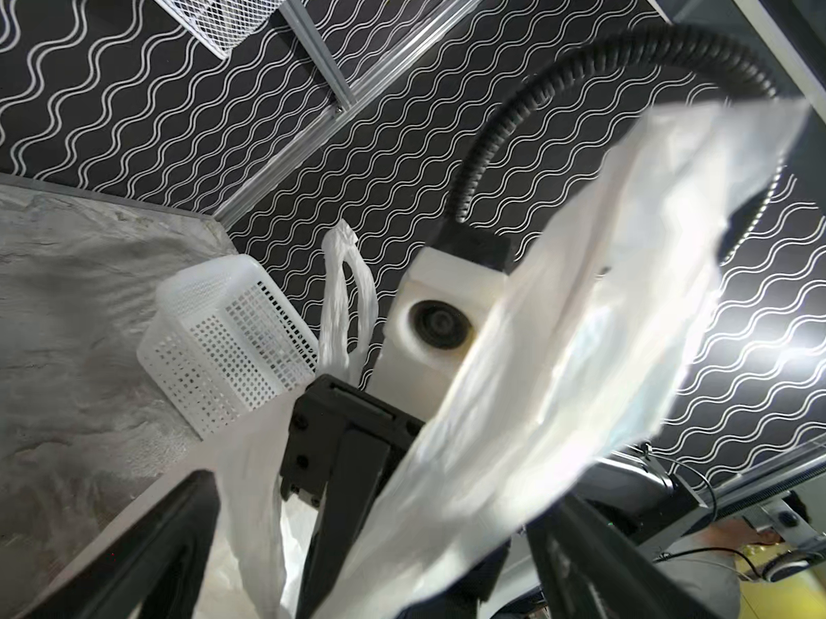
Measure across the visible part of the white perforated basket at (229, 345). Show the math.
Actual span ≈ 24.3 cm
Edges: (161, 388), (284, 295)
Span in pixels = √((284 - 161)² + (388 - 295)²) = 154 px
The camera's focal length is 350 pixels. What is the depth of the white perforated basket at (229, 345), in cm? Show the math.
Distance from the camera = focal length · actual span / span in pixels = 350 · 24.3 / 154 = 55.2 cm
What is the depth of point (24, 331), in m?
0.34
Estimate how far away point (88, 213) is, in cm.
48.8
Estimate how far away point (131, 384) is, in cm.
40.5
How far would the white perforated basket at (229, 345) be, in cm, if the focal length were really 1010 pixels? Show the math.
Distance from the camera = focal length · actual span / span in pixels = 1010 · 24.3 / 154 = 159.4 cm
